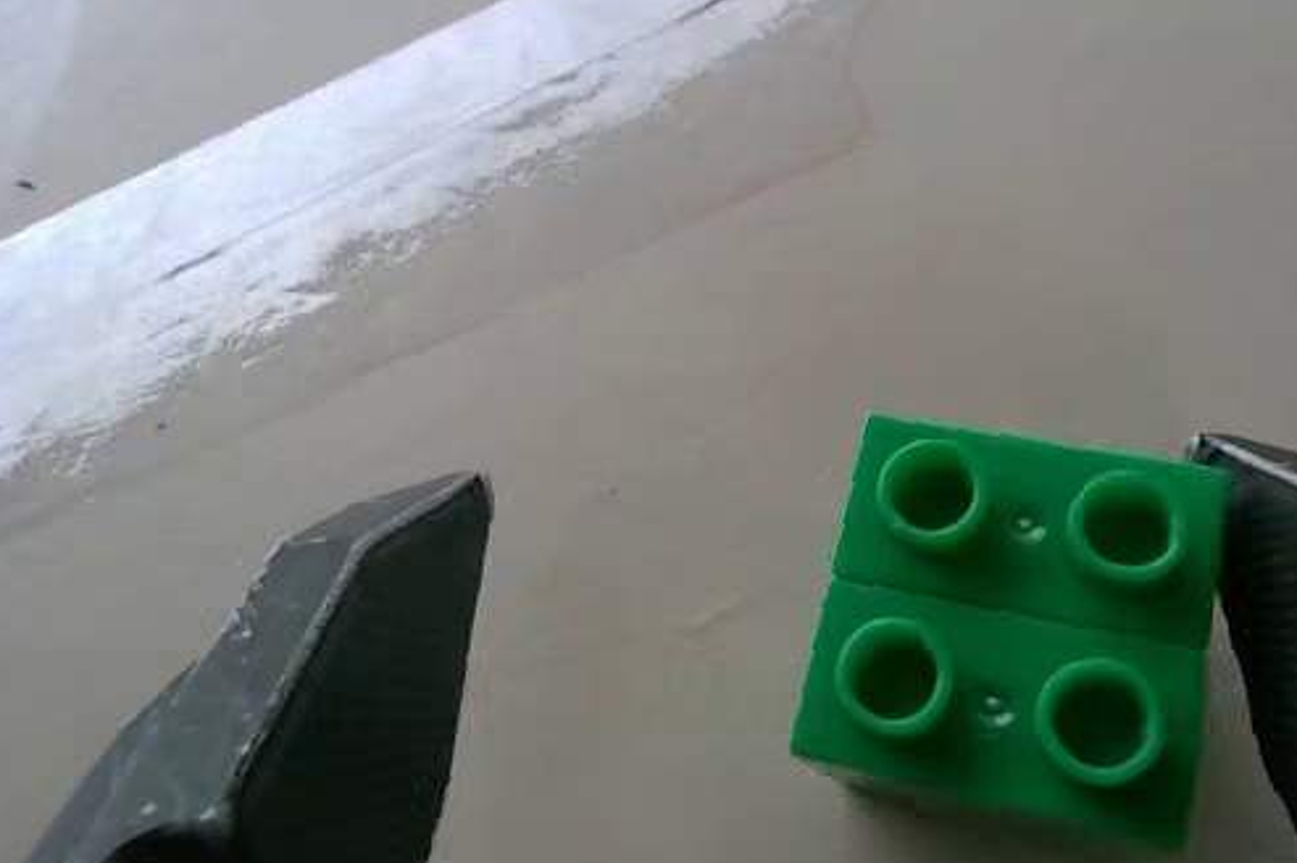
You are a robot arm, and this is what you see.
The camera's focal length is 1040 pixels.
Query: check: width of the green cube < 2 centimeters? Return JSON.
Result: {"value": false}
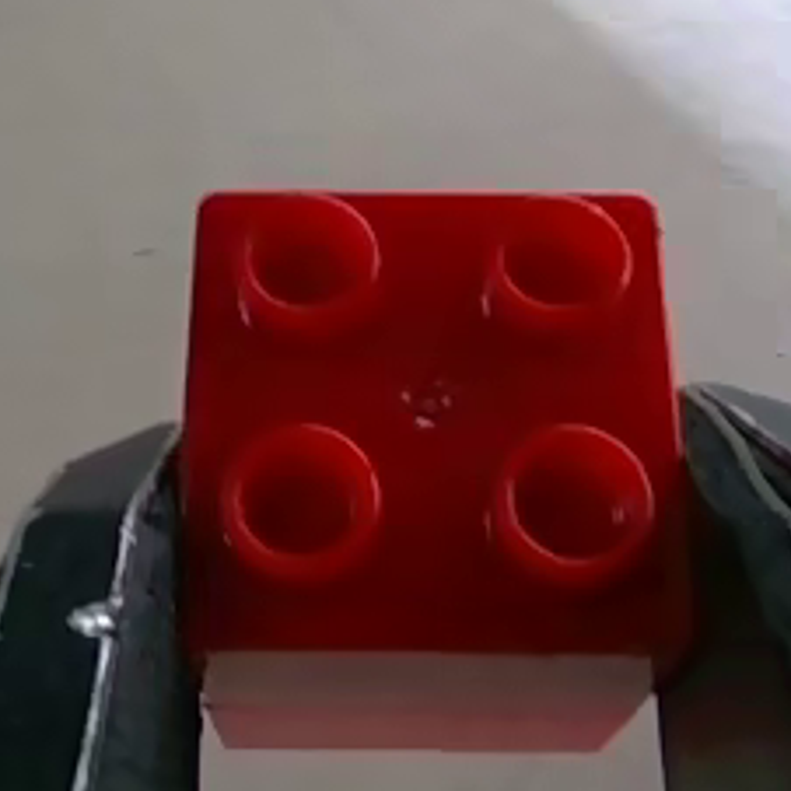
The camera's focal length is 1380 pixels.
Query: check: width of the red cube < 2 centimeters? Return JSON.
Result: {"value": false}
